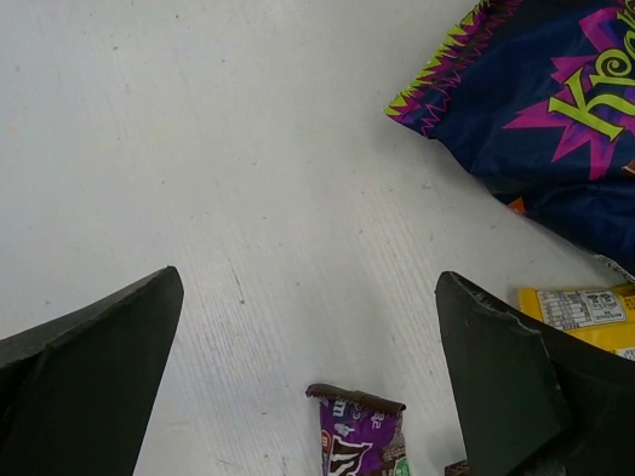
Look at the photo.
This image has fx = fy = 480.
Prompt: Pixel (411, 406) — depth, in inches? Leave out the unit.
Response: 11.0

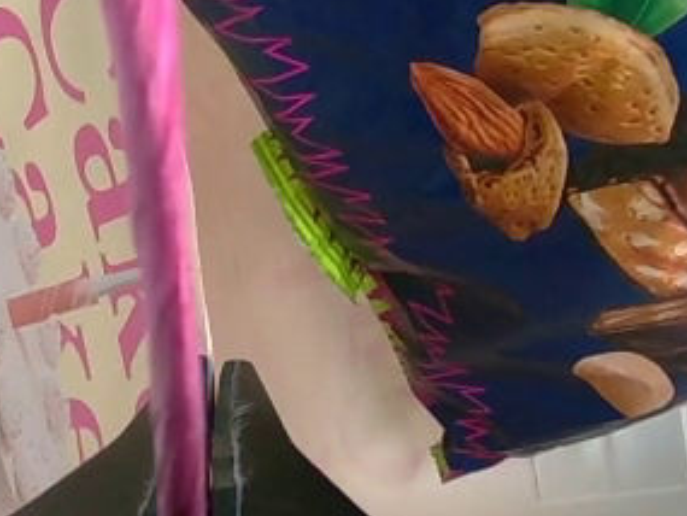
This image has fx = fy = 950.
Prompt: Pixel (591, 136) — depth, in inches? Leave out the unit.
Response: 5.9

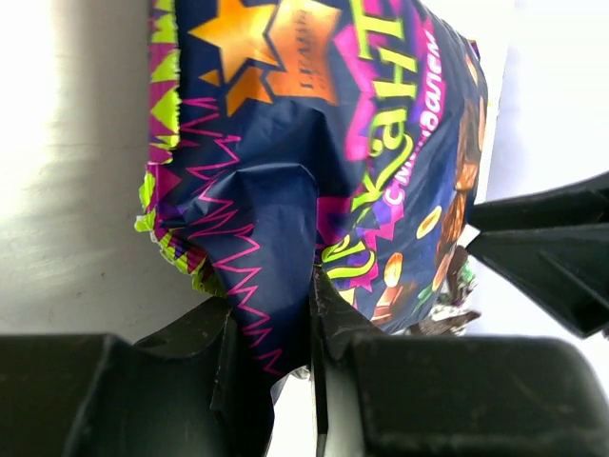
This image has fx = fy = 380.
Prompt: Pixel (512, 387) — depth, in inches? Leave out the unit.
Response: 1.2

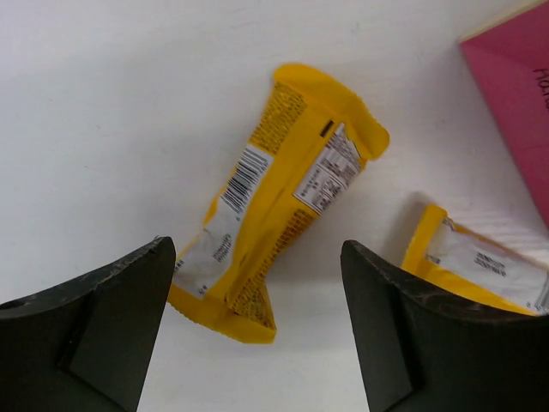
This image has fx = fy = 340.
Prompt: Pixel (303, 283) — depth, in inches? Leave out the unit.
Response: 7.2

